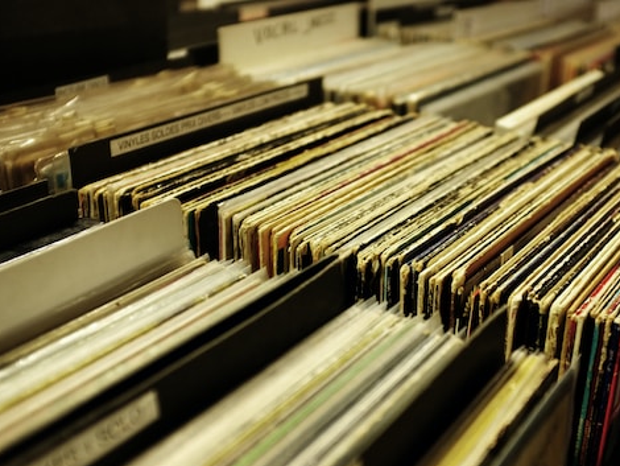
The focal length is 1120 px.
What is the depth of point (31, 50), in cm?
102.0
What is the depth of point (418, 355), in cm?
73.6
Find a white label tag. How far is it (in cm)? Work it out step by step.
Position in the image: (207, 120)
Edges: (112, 149), (308, 89)
Apparent size = √((308 - 112)² + (149 - 89)²) = 205 px
Physical size ≈ 18.0 cm
Distance from the camera = focal length × physical size / apparent size = 1120 × 18.0 / 205 = 98.3 cm
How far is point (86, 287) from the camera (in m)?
0.763
